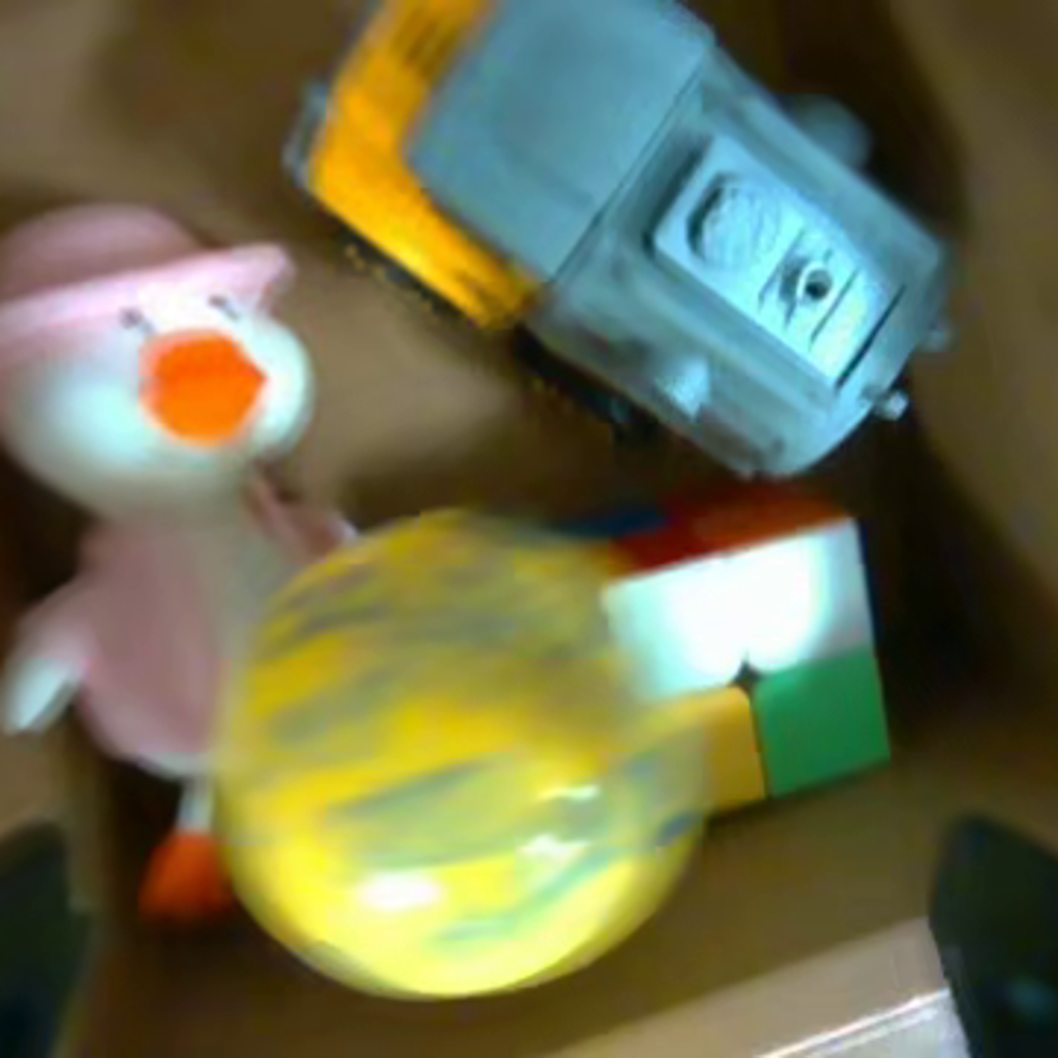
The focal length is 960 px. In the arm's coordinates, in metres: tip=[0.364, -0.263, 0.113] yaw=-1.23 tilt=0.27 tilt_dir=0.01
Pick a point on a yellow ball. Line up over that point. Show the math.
Yellow ball: pixel (454, 747)
Going straight down, the gripper lands at: (488, 737)
Offset right in the image ≈ -0.004 m
Offset up in the image ≈ -0.002 m
Image right, in the arm's axes = (cos(yaw), sin(yaw)) = (cos(-1.23), sin(-1.23)) = (0.334, -0.942)
Image up, in the arm's axes = (-sin(yaw), cos(yaw)) = (0.942, 0.334)
Move = offset right × image right + offset up × image up = -0.004 × (0.334, -0.942) + (-0.002) × (0.942, 0.334) = (-0.003, 0.003) m
Goal = tip + move = (0.364, -0.263) + (-0.003, 0.003) = (0.361, -0.260) m
Distance to move = √((-0.003)² + 0.003²) = 0.004 m
Lined up to begin with (within 0.02 m)? 0.004 < 0.02, so yes
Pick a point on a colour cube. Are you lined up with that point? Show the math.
Colour cube: pixel (786, 662)
Going straight down, the gripper lands at: (488, 737)
Offset right in the image ≈ 0.056 m
Offset up in the image ≈ -0.005 m, after correcting for the viewing angle (in raw pixels, the point is above the landing spot)
Image right, in the arm's axes = (cos(yaw), sin(yaw)) = (cos(-1.23), sin(-1.23)) = (0.334, -0.942)
Image up, in the arm's axes = (-sin(yaw), cos(yaw)) = (0.942, 0.334)
Move = offset right × image right + offset up × image up = 0.056 × (0.334, -0.942) + (-0.005) × (0.942, 0.334) = (0.014, -0.054) m
Goal = tip + move = (0.364, -0.263) + (0.014, -0.054) = (0.378, -0.317) m
Distance to move = √(0.014² + (-0.054)²) = 0.056 m
Lined up (within 0.02 m)? 0.056 ≥ 0.02, so no
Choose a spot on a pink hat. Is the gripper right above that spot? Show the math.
Pink hat: pixel (80, 260)
Going straight down, the gripper lands at: (488, 737)
Offset right in the image ≈ -0.063 m
Offset up in the image ≈ 0.063 m
Image right, in the arm's axes = (cos(yaw), sin(yaw)) = (cos(-1.23), sin(-1.23)) = (0.334, -0.942)
Image up, in the arm's axes = (-sin(yaw), cos(yaw)) = (0.942, 0.334)
Move = offset right × image right + offset up × image up = -0.063 × (0.334, -0.942) + 0.063 × (0.942, 0.334) = (0.038, 0.080) m
Goal = tip + move = (0.364, -0.263) + (0.038, 0.080) = (0.402, -0.183) m
Distance to move = √(0.038² + 0.080²) = 0.089 m
Lined up (within 0.02 m)? 0.089 ≥ 0.02, so no
